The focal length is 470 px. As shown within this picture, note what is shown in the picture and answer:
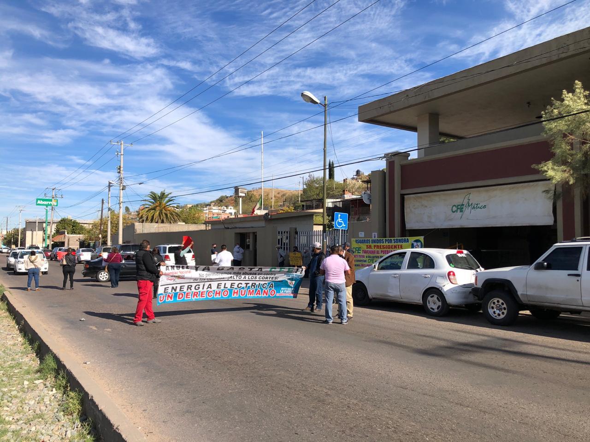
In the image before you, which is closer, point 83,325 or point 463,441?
point 463,441

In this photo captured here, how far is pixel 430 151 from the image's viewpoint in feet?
63.9

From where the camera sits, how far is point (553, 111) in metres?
12.3

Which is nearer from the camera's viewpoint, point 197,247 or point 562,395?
point 562,395

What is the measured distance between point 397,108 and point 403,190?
3.49m

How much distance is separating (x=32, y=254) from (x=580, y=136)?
17.3 m

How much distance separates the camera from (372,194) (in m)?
19.9

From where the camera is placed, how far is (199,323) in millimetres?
10000

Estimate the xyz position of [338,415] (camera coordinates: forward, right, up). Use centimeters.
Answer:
(469, 43, -196)

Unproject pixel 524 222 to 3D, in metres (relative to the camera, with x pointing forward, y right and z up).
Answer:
(14.93, 7.34, -0.05)

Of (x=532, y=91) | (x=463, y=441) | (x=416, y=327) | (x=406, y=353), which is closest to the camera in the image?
(x=463, y=441)

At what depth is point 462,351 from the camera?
7570 mm

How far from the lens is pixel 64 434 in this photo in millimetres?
4371

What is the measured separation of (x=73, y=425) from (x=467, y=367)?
498 cm

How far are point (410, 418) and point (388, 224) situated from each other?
49.4ft

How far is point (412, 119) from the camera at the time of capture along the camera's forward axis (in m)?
21.2

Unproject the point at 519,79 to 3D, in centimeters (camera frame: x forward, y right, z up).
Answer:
(1619, 778, 492)

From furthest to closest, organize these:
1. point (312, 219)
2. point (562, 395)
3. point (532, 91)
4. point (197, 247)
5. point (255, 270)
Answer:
point (197, 247)
point (312, 219)
point (532, 91)
point (255, 270)
point (562, 395)

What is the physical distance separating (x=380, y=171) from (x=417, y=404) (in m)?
15.5

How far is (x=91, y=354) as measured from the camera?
288 inches

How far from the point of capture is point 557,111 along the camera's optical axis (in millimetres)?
12141

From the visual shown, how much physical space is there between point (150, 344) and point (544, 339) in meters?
7.13

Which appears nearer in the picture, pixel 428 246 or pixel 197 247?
pixel 428 246
